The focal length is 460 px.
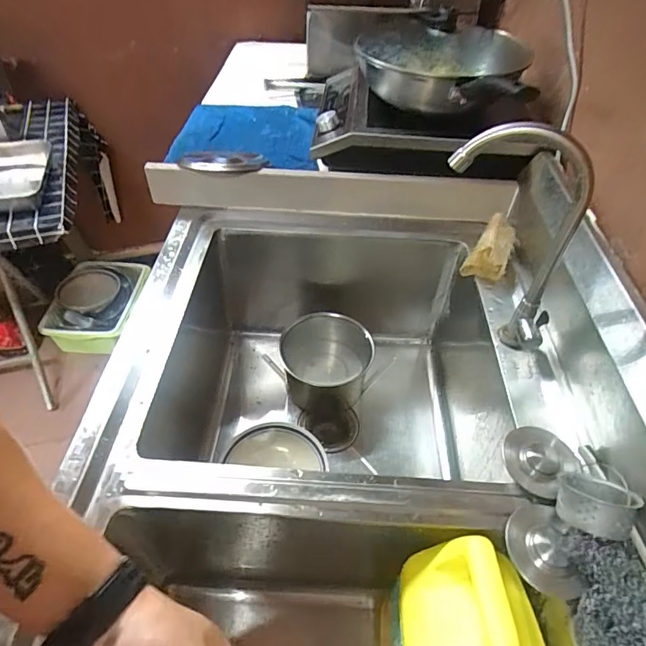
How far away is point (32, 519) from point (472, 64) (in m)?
0.855

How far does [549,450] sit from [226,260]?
72.9cm

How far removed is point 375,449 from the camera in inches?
32.87

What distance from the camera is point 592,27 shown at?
73.0 cm

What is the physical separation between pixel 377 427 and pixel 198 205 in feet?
1.724

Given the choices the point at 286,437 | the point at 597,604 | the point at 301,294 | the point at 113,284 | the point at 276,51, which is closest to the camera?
the point at 597,604

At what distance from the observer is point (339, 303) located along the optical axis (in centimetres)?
104.6

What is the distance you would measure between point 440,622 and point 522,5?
1.212 metres

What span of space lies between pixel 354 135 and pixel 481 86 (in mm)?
211

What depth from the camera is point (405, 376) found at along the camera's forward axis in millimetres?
944

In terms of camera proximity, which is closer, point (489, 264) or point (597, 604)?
point (597, 604)

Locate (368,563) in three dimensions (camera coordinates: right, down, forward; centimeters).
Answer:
(6.4, 33.4, 63.6)

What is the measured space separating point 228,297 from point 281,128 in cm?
39.6

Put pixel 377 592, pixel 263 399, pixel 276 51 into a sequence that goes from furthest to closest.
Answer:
pixel 276 51 > pixel 263 399 > pixel 377 592

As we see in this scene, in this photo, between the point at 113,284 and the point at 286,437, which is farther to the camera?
the point at 113,284

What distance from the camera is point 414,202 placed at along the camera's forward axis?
0.813 meters

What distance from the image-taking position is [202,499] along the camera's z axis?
47.9 cm

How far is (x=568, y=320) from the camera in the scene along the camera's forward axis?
669 mm

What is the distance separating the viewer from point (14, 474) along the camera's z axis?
12.02 inches

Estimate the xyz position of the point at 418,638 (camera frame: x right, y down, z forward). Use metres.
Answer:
(0.094, 0.311, 0.451)

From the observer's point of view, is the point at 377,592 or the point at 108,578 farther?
the point at 377,592

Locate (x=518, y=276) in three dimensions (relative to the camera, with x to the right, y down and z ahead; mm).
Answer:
(328, -79, 766)

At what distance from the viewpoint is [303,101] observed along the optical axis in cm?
115.0
